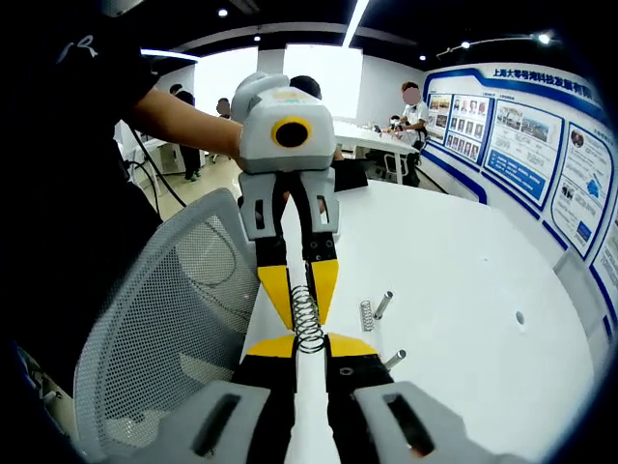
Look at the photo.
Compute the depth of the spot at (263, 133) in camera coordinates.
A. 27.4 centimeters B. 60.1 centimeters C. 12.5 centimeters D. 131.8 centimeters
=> C.
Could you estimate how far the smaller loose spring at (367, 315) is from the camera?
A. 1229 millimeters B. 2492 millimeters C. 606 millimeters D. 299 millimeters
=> D.
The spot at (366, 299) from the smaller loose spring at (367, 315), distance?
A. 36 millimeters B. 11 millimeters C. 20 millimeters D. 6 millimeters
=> A.
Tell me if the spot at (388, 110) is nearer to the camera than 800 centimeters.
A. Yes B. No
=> A.
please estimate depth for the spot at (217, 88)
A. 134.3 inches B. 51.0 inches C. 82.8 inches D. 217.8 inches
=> A.
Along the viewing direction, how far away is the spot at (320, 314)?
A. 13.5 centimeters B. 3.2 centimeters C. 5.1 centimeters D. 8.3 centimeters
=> A.
